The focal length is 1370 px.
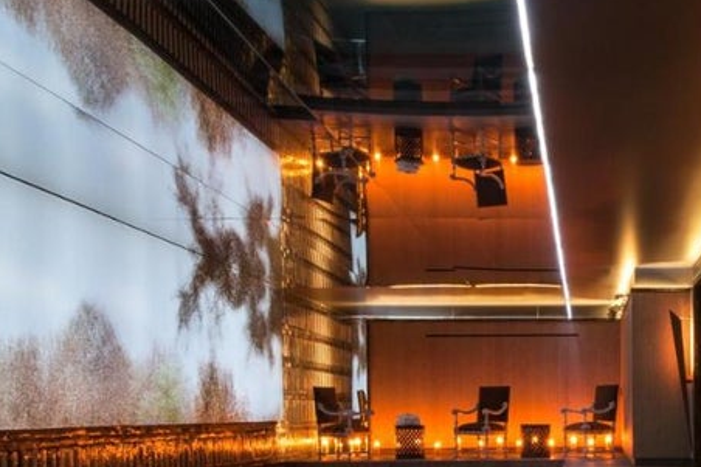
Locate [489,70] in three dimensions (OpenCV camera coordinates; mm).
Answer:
(983, -1151, 9723)

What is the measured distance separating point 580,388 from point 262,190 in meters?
9.82

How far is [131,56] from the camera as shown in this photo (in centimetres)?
1252

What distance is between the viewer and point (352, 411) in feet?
72.4

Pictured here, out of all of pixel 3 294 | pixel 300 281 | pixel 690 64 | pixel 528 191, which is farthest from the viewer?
pixel 528 191

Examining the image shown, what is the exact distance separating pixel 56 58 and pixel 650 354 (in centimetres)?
1019

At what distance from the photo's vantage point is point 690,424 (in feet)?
57.6

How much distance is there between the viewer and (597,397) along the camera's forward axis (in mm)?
22579

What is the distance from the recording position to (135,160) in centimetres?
1272

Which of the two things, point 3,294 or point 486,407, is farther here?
point 486,407

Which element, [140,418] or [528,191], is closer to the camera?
[140,418]

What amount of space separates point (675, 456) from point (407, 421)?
5855 millimetres

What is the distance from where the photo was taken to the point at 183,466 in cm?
1430

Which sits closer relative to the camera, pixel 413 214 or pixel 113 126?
pixel 113 126

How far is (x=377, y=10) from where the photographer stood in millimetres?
9123

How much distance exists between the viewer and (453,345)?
25.5 metres

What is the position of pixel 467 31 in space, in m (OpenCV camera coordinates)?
(0.72, -1.24, 8.45)

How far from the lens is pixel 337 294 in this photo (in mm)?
22933

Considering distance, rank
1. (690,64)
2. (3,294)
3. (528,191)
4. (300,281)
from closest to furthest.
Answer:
(690,64)
(3,294)
(300,281)
(528,191)

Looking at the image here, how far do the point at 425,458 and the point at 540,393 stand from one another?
17.5ft

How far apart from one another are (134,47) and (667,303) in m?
9.06

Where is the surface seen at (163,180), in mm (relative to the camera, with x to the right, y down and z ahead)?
(-1847, -519, 13555)

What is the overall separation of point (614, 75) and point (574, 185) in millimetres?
4046
